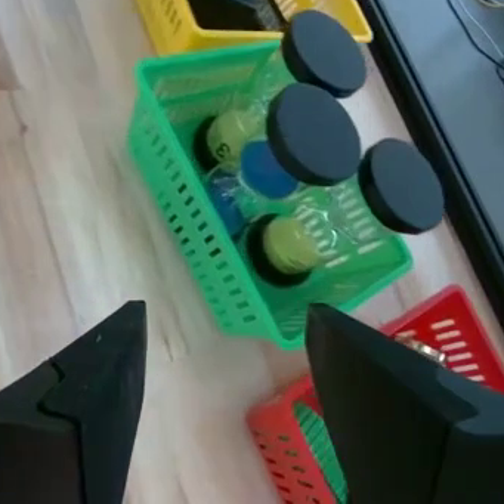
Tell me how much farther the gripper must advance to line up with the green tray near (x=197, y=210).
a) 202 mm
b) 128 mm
b

